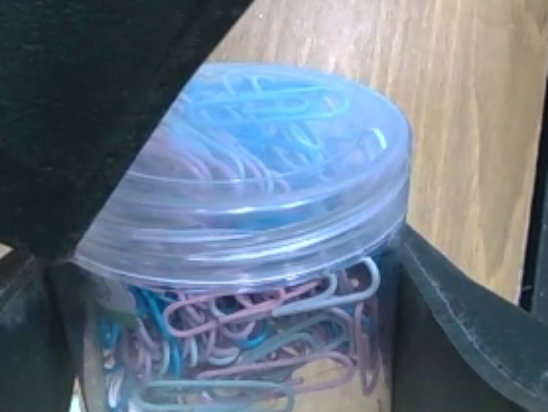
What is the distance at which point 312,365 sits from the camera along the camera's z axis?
0.365ft

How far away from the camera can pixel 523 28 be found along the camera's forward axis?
40.2cm

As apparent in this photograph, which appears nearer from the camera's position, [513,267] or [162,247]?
[162,247]

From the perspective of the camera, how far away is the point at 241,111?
0.411 feet

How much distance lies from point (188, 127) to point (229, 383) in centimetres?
3.9

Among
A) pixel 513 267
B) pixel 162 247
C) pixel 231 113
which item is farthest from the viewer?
pixel 513 267

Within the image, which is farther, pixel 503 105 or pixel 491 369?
pixel 503 105

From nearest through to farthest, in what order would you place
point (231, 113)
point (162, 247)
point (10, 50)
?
point (10, 50) → point (162, 247) → point (231, 113)

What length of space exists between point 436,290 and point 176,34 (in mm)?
49

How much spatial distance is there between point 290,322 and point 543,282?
12.35 inches

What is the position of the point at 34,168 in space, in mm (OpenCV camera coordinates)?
(-27, -4, 86)

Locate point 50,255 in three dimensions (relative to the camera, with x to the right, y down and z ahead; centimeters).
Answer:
(-2.7, 0.6, 9.4)

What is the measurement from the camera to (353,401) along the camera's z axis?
11.9 centimetres

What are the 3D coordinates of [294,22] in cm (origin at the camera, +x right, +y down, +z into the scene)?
(1.0, -8.9, 37.1)

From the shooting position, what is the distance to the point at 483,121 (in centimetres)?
39.1

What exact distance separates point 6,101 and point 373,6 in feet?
1.060

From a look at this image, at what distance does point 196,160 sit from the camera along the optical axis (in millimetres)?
111

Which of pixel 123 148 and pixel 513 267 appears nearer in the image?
pixel 123 148

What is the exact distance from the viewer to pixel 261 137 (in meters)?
0.116

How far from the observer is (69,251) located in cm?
9.5

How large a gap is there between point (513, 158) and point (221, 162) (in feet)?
1.022

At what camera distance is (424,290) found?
106 mm

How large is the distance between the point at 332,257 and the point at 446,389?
0.022 meters
